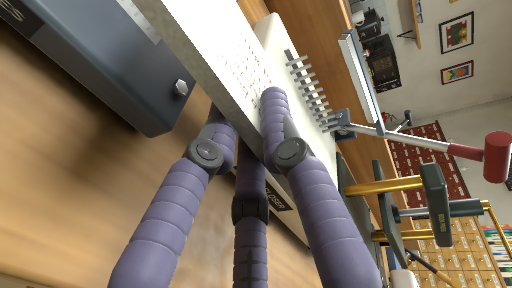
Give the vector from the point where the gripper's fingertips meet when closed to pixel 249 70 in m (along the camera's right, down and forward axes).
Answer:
(-0.001, -0.027, 0.006)

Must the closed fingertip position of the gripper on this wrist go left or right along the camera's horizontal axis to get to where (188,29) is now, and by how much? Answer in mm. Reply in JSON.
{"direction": "left", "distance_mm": 20}

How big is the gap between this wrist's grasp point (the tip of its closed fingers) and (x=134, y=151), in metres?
0.089

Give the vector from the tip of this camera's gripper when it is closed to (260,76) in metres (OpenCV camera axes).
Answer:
(0.006, -0.029, 0.022)

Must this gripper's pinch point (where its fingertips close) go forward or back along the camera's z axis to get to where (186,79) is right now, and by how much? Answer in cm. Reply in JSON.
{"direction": "forward", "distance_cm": 5.6}

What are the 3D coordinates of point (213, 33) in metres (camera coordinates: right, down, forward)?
(-0.018, -0.047, 0.108)

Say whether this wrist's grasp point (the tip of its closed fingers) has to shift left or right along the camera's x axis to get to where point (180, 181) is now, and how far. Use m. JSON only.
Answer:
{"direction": "left", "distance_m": 0.020}

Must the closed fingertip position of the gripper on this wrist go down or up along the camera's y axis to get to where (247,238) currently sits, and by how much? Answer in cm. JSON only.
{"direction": "down", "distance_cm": 5.0}

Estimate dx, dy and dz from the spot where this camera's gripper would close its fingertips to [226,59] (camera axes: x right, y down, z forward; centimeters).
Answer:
(-1.0, -2.5, -2.0)

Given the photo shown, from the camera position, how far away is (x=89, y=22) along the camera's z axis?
13.1cm

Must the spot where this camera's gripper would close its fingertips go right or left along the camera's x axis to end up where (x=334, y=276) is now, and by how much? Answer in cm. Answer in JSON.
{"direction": "right", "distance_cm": 2.1}

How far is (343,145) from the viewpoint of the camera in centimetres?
71.9

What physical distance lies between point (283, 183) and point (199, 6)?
3.54 inches

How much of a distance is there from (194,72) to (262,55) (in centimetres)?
9.9

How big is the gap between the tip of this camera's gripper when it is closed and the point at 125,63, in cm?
8.0

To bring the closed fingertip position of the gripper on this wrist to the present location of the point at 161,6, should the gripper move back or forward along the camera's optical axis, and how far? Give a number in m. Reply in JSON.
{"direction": "back", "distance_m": 0.050}

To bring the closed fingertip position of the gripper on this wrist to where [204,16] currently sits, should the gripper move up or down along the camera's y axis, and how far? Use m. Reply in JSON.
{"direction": "up", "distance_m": 0.041}

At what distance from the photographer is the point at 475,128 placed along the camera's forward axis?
3.009 m

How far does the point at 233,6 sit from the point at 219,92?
0.090 metres

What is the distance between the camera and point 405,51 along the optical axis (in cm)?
282.2
